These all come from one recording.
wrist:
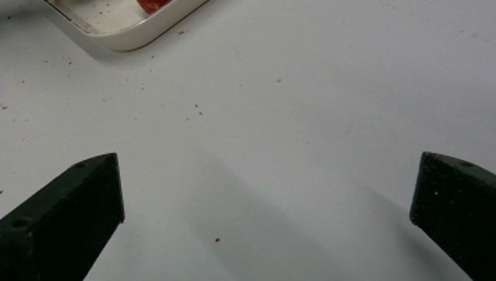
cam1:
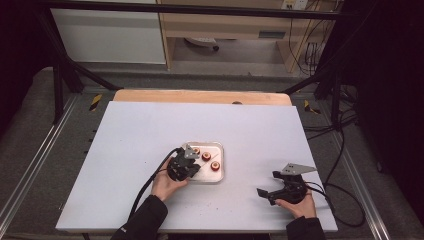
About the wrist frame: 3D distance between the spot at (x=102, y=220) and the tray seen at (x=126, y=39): 0.136 metres.
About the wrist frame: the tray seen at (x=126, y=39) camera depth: 0.179 metres.
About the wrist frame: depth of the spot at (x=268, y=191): 0.124 metres.
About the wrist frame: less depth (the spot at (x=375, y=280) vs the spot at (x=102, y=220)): The spot at (x=102, y=220).
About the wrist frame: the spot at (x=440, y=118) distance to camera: 0.129 metres.
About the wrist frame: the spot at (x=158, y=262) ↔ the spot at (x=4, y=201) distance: 0.091 metres.
